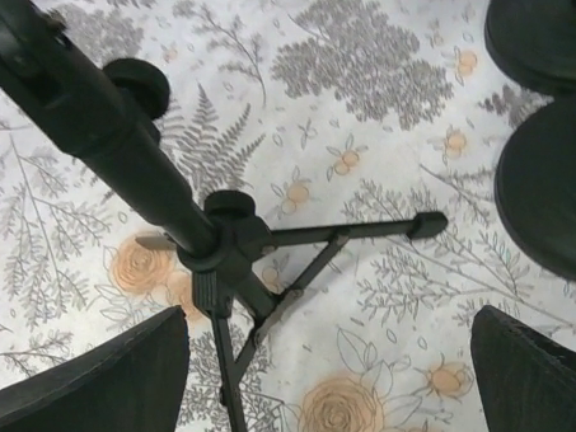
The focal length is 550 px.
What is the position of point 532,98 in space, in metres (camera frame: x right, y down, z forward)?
(0.139, -0.067, 0.307)

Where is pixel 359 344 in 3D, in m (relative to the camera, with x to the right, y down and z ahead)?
(0.036, 0.064, 0.268)

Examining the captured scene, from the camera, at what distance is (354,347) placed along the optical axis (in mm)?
267

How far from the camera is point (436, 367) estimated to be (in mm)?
252

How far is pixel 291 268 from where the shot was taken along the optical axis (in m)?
0.297

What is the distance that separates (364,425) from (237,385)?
0.217 feet

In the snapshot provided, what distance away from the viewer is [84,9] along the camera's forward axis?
17.76 inches

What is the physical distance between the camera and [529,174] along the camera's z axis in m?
0.270

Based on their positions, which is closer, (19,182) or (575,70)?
(575,70)

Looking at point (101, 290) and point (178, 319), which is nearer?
point (178, 319)

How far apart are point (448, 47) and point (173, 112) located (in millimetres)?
181

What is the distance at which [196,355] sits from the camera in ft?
0.946

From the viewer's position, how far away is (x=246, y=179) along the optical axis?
13.12 inches

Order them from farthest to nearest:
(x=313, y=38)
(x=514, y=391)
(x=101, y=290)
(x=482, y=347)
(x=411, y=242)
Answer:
1. (x=313, y=38)
2. (x=101, y=290)
3. (x=411, y=242)
4. (x=482, y=347)
5. (x=514, y=391)

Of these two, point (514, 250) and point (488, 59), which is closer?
point (514, 250)

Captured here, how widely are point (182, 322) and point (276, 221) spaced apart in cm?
17.2

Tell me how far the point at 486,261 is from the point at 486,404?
5.93 inches

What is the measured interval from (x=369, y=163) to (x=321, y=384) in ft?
0.418

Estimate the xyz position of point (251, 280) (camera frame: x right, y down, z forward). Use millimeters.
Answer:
(-16, 28, 239)

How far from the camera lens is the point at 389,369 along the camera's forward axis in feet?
0.845

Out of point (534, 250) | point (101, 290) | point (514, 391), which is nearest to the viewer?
point (514, 391)

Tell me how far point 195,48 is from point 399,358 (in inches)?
10.22

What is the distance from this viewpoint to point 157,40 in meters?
0.412
